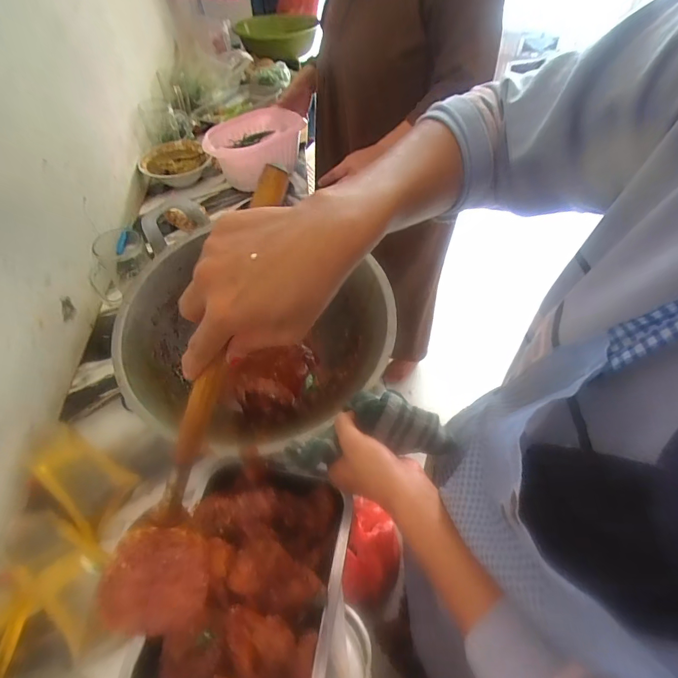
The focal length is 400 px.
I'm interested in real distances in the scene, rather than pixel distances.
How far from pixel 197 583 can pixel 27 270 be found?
51.3 centimetres

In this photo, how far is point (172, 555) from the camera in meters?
0.33

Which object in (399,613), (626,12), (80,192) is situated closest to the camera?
(626,12)

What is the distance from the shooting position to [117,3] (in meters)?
0.94

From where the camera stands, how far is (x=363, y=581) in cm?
90.7

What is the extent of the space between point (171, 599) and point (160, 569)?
24 millimetres

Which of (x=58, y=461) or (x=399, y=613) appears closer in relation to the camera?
(x=58, y=461)

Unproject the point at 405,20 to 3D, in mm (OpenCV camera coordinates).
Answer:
(65, -313, 394)

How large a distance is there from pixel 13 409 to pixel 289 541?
39.9 centimetres

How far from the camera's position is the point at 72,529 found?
0.46 meters

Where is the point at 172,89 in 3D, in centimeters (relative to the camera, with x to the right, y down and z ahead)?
(-43.7, -65.3, 104.9)

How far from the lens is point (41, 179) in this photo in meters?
0.61

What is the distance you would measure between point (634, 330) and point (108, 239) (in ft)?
2.26

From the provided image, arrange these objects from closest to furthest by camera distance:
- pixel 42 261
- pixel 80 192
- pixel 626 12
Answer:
pixel 626 12 < pixel 42 261 < pixel 80 192

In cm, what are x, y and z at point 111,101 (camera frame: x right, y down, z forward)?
(-46.3, -48.5, 81.7)

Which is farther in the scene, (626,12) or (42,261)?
(42,261)

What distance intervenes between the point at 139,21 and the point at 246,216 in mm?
1163

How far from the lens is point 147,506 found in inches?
19.87

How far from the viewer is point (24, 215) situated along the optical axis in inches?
22.95

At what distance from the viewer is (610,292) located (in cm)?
21.9

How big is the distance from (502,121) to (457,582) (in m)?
0.35

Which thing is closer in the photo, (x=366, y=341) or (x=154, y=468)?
(x=154, y=468)

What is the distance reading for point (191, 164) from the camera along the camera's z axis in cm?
92.1
